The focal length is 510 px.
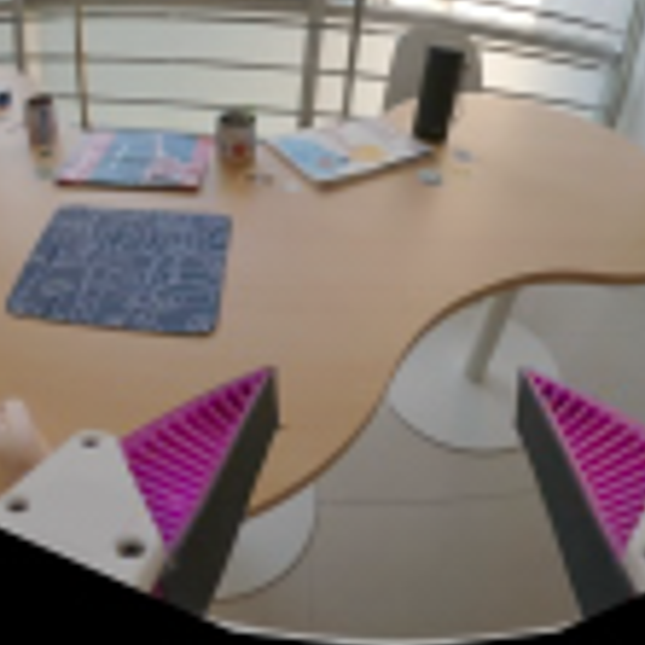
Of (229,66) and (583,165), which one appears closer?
(583,165)

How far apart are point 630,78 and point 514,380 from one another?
5.592 feet

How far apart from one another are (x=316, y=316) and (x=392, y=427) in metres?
0.87

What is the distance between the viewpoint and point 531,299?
1853mm

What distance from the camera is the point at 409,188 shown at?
0.88 m

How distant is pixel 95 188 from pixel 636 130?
93.64 inches

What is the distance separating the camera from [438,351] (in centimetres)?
160.6

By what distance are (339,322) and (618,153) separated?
0.95 metres

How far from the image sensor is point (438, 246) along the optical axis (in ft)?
2.52

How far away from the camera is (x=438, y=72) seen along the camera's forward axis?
0.93 m

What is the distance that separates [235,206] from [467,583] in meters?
1.01

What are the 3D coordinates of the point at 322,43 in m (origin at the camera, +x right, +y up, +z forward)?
(-0.026, 1.198, 1.978)

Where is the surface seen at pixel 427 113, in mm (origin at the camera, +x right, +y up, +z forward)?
(217, 437, 990)

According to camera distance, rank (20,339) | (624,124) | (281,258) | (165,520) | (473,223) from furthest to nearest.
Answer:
(624,124), (473,223), (281,258), (20,339), (165,520)

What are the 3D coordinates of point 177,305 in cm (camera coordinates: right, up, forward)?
(-18.6, 1.5, 63.7)

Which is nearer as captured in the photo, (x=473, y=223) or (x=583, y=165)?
(x=473, y=223)

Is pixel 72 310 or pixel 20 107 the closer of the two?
pixel 72 310

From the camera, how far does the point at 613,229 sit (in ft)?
2.75

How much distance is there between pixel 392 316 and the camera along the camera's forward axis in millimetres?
657

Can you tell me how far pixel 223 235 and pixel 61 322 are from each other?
0.920 ft

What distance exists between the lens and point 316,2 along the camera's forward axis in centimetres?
184.6

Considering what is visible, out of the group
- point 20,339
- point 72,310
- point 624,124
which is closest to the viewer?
point 20,339

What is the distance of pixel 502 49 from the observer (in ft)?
6.59
